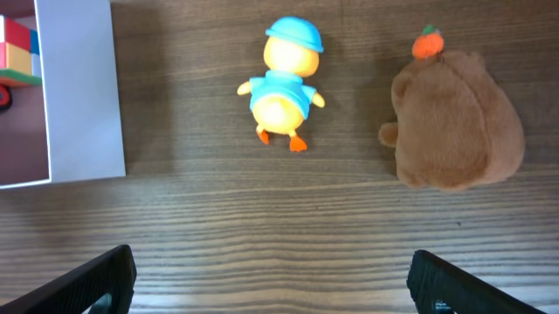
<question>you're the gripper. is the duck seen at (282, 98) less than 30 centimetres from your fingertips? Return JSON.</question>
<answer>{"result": true}</answer>
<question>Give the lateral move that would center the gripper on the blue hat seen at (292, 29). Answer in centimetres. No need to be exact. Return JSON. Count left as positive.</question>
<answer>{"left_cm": -1}</answer>
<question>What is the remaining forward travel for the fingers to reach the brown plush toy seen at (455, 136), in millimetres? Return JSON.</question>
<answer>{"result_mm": 111}</answer>
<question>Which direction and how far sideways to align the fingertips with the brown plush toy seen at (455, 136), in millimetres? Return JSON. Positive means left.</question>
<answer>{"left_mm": -122}</answer>
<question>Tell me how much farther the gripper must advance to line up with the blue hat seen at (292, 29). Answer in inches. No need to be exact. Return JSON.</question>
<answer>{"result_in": 8}</answer>
